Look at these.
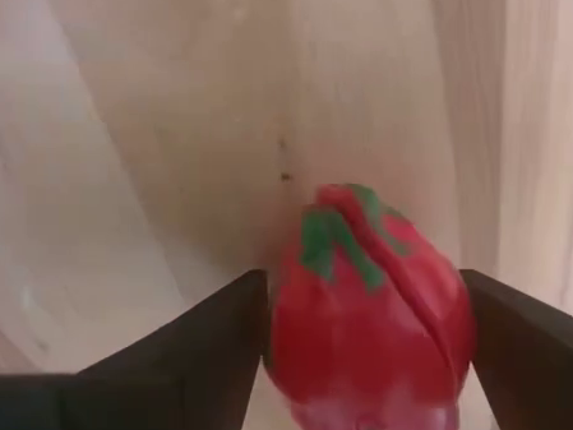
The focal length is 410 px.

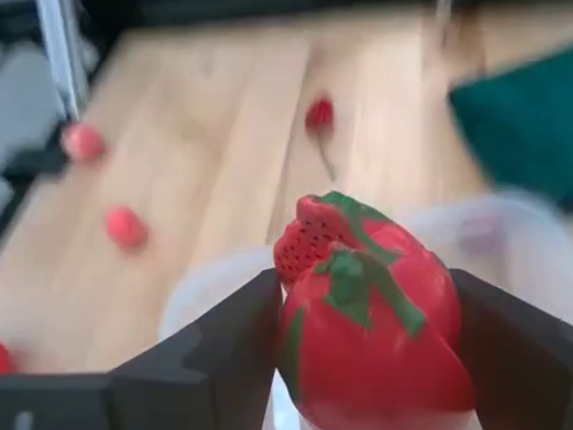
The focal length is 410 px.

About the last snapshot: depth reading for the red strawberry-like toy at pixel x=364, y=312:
8 cm.
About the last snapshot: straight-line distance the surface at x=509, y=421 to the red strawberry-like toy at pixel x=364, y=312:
3 cm.
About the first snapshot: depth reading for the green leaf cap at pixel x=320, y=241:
9 cm.
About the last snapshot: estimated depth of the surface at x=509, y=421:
7 cm.
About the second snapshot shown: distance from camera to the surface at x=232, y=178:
29 cm.
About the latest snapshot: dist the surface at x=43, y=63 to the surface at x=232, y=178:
30 cm.
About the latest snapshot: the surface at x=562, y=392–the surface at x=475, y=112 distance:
23 cm.
